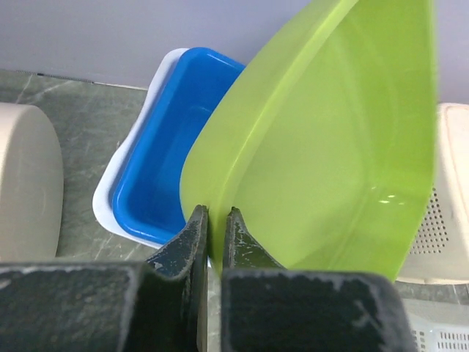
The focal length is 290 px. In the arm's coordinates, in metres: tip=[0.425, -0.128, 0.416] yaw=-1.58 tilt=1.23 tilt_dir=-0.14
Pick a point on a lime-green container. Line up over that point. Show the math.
Lime-green container: at (316, 144)
Where the gripper would land: (163, 258)
Error right in the picture ≈ 0.111 m
Error up in the picture ≈ 0.093 m
Picture right, in the arm's axes = (cos(yaw), sin(yaw)) = (cos(-1.58), sin(-1.58)) = (-0.009, -1.000)
Picture up, in the arm's axes = (-sin(yaw), cos(yaw)) = (1.000, -0.009)
Move = error right * picture right + error up * picture up = 0.111 * (-0.009, -1.000) + 0.093 * (1.000, -0.009) = (0.092, -0.112) m
Target = tip + move = (0.425, -0.128) + (0.092, -0.112) = (0.517, -0.240) m
Length of the move = sqrt(0.092^2 + (-0.112)^2) = 0.145 m
Lined up before moving (within 0.02 m)? 0.145 >= 0.02, so no
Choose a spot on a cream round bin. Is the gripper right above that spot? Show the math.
Cream round bin: at (31, 170)
Where the gripper would land: (163, 258)
Error right in the picture ≈ -0.172 m
Error up in the picture ≈ 0.082 m
Picture right, in the arm's axes = (cos(yaw), sin(yaw)) = (cos(-1.58), sin(-1.58)) = (-0.009, -1.000)
Picture up, in the arm's axes = (-sin(yaw), cos(yaw)) = (1.000, -0.009)
Move = error right * picture right + error up * picture up = -0.172 * (-0.009, -1.000) + 0.082 * (1.000, -0.009) = (0.084, 0.171) m
Target = tip + move = (0.425, -0.128) + (0.084, 0.171) = (0.509, 0.043) m
Length of the move = sqrt(0.084^2 + 0.171^2) = 0.191 m
Lined up (within 0.02 m)? 0.191 >= 0.02, so no
